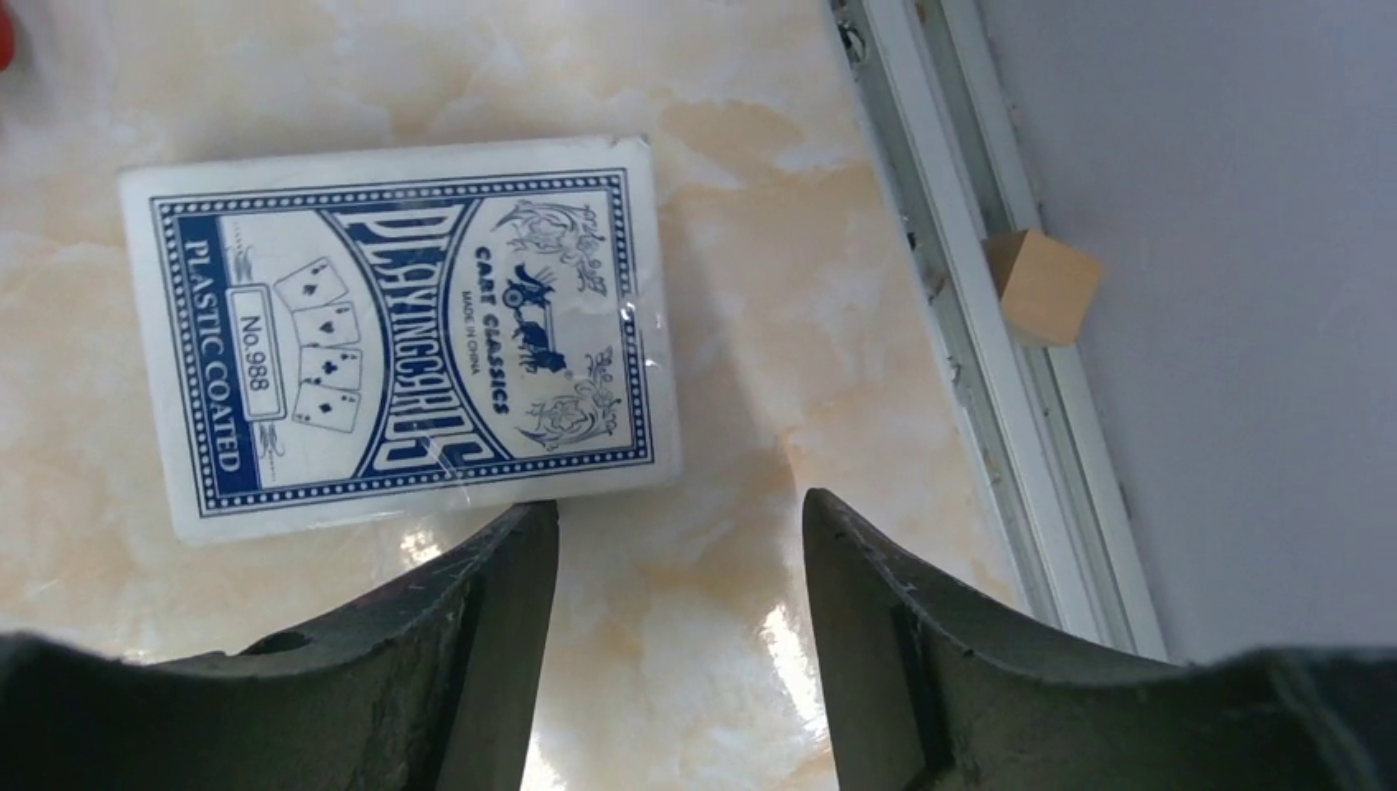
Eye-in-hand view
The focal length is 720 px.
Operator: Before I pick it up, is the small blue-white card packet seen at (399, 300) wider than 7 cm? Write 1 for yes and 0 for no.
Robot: 1
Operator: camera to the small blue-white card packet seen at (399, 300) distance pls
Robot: 12.2 cm
